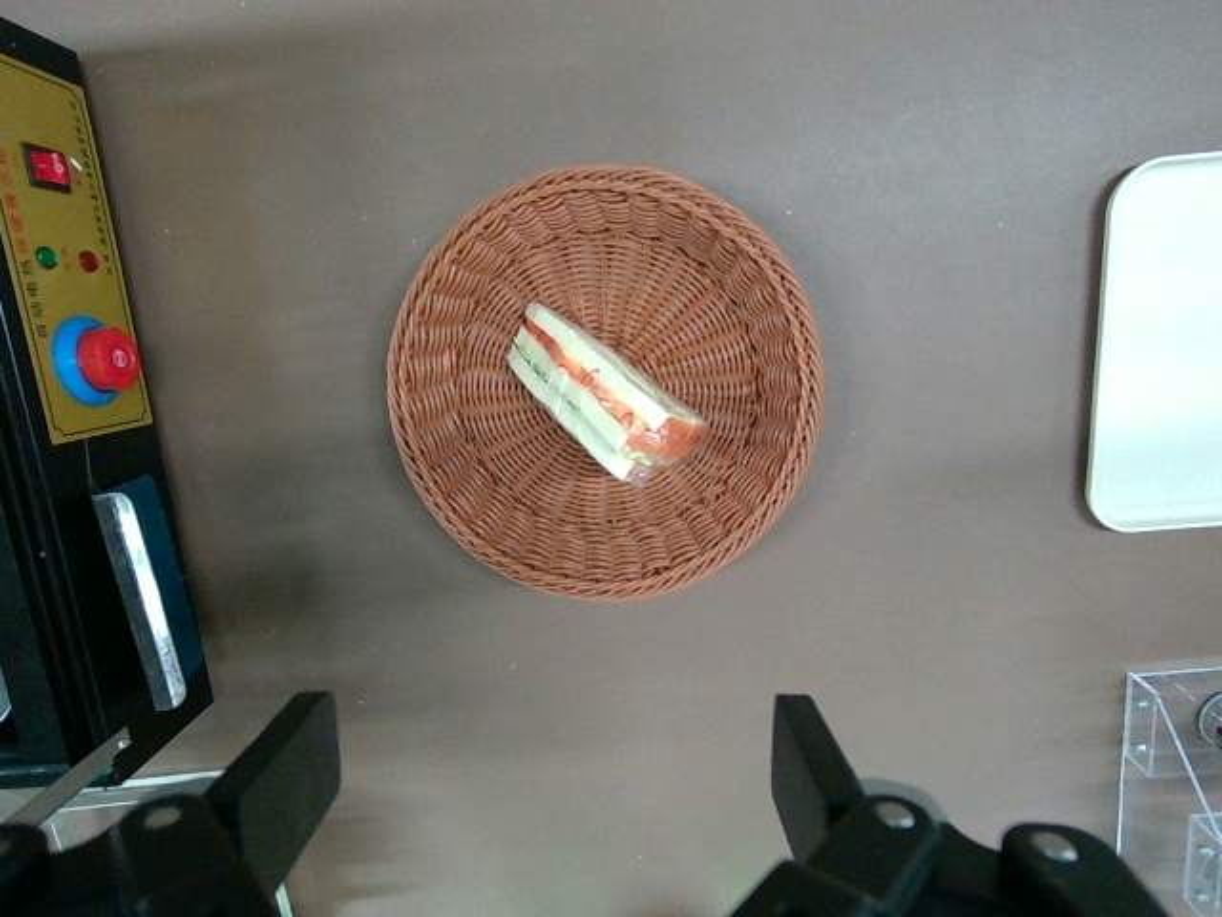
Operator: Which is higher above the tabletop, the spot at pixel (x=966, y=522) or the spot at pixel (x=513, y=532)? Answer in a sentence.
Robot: It's the spot at pixel (x=513, y=532).
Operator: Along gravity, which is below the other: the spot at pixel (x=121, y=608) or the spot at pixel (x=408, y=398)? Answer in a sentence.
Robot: The spot at pixel (x=408, y=398) is lower.
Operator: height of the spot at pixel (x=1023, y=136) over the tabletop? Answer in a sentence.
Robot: Its height is 0 millimetres.
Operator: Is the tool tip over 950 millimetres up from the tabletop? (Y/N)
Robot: N
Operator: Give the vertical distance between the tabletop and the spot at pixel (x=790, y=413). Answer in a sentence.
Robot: Its height is 47 millimetres.
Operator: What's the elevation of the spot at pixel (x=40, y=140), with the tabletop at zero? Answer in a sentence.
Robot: It's 64 millimetres up.
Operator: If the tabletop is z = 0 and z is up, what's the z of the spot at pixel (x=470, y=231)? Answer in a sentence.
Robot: Its height is 52 millimetres.
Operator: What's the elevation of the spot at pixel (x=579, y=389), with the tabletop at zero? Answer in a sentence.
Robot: Its height is 91 millimetres.
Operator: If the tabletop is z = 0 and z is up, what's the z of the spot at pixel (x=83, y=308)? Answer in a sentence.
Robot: It's 64 millimetres up.
